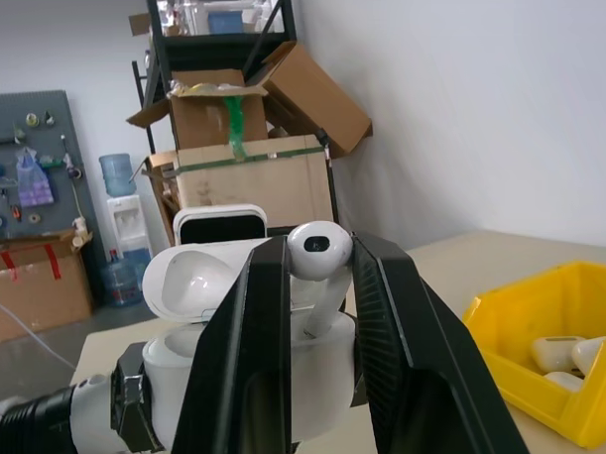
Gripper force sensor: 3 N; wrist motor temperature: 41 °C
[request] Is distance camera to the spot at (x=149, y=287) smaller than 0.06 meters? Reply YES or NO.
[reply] NO
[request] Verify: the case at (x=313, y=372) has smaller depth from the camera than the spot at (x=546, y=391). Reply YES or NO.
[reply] YES
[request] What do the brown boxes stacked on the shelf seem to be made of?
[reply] They seem to be made of cardboard.
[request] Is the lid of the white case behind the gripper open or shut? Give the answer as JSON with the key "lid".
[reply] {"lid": "open"}
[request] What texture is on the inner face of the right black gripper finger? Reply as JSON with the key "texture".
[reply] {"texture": "ridged"}
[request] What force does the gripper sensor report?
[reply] The gripper sensor reports a force of 3 N.
